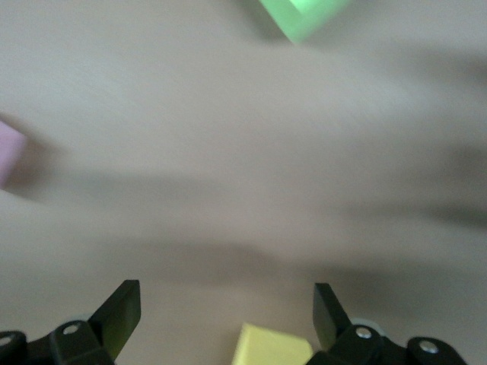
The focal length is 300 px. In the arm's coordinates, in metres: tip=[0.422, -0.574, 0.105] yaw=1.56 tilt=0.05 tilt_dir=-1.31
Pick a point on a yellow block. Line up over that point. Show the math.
Yellow block: at (293, 350)
Where the gripper would land: (241, 239)
Error right in the image ≈ 0.047 m
Error up in the image ≈ -0.104 m
Image right, in the arm's axes = (cos(yaw), sin(yaw)) = (cos(1.56), sin(1.56)) = (0.011, 1.000)
Image up, in the arm's axes = (-sin(yaw), cos(yaw)) = (-1.000, 0.011)
Move = error right × image right + error up × image up = 0.047 × (0.011, 1.000) + (-0.104) × (-1.000, 0.011) = (0.105, 0.046) m
Goal = tip + move = (0.422, -0.574) + (0.105, 0.046) = (0.527, -0.528) m
Distance to move = √(0.105² + 0.046²) = 0.115 m
Lined up already (within 0.02 m)? 0.115 ≥ 0.02, so no
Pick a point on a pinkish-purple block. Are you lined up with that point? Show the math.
Pinkish-purple block: at (12, 140)
Where the gripper would land: (241, 239)
Error right in the image ≈ -0.203 m
Error up in the image ≈ 0.097 m
Image right, in the arm's axes = (cos(yaw), sin(yaw)) = (cos(1.56), sin(1.56)) = (0.011, 1.000)
Image up, in the arm's axes = (-sin(yaw), cos(yaw)) = (-1.000, 0.011)
Move = error right × image right + error up × image up = -0.203 × (0.011, 1.000) + 0.097 × (-1.000, 0.011) = (-0.099, -0.202) m
Goal = tip + move = (0.422, -0.574) + (-0.099, -0.202) = (0.323, -0.776) m
Distance to move = √((-0.099)² + (-0.202)²) = 0.225 m
Lined up (within 0.02 m)? 0.225 ≥ 0.02, so no
